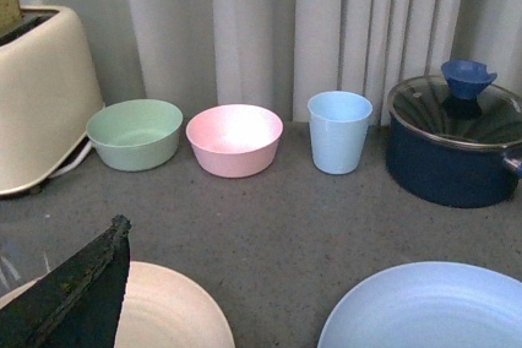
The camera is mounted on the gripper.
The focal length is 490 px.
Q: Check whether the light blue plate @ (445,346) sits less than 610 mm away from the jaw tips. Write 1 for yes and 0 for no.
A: 1
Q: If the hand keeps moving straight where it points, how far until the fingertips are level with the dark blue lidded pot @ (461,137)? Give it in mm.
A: 356 mm
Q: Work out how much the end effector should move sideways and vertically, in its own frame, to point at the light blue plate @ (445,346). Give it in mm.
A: Right: 116 mm, down: 270 mm
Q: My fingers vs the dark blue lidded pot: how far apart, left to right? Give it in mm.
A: Right: 170 mm
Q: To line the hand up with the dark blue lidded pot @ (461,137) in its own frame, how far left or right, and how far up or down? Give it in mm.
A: Right: 170 mm, down: 187 mm
